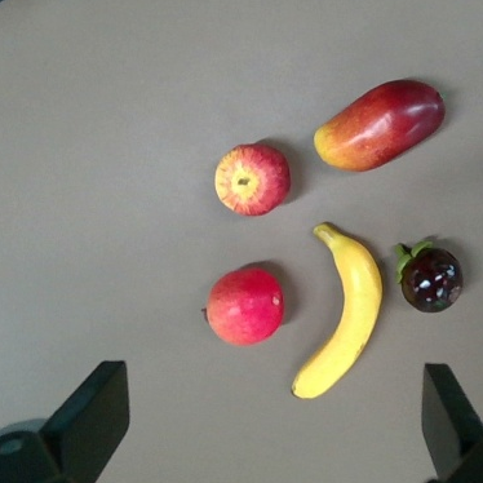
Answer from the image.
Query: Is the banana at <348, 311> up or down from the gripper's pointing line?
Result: down
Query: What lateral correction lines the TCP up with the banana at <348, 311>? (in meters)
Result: 0.051 right
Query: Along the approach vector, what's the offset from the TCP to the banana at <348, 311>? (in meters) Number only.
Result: 0.327
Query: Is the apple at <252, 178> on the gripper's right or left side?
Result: left
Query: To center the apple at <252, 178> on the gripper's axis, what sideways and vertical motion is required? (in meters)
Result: 0.040 left; 0.056 up
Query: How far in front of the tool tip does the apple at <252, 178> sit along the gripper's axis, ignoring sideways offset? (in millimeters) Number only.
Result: 304
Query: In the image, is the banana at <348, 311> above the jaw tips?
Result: yes
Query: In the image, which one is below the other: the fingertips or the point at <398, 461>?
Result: the point at <398, 461>
